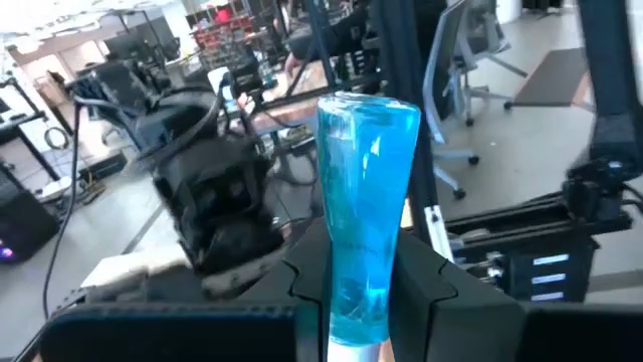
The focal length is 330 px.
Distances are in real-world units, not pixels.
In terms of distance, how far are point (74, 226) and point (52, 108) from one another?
1.428 meters

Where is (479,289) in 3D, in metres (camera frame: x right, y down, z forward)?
(0.031, 0.021, 0.063)

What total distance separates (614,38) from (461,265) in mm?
355

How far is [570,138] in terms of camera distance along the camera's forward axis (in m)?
2.226

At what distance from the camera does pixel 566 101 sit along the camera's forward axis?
8.507 feet

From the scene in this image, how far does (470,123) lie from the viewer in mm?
2818

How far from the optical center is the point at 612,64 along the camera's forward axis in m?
0.382

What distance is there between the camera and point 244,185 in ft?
0.870

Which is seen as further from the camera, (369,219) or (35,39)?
(35,39)

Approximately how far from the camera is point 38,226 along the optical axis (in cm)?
282.0

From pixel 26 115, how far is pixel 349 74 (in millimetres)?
3639

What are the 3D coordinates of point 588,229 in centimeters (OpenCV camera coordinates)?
(38.6, 6.7, 47.0)

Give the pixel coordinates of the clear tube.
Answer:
[364,226]

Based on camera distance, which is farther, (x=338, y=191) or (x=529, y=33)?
(x=529, y=33)

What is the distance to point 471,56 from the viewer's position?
102.38 inches

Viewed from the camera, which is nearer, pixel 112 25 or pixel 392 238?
pixel 392 238

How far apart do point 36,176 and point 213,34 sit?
97.13 inches

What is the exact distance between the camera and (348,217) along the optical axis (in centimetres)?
8.2
